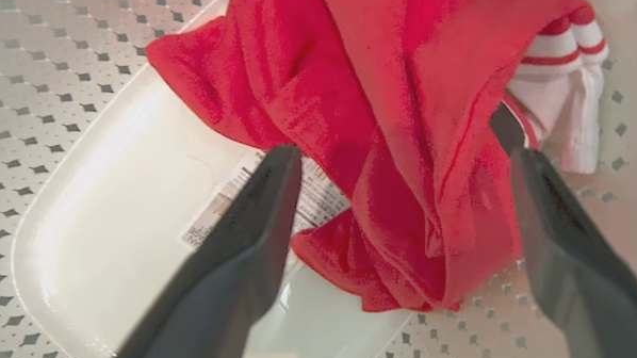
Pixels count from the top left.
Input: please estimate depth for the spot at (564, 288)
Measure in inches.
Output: Depth: 2.9 in.
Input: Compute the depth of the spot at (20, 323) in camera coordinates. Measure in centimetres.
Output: 26.0 cm.
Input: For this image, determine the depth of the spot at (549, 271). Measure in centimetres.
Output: The depth is 7.8 cm.
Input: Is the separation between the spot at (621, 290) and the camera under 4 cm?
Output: no
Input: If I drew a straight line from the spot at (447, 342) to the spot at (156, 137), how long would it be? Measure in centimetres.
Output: Roughly 18.3 cm in a straight line.
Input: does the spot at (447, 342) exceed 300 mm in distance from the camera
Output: no
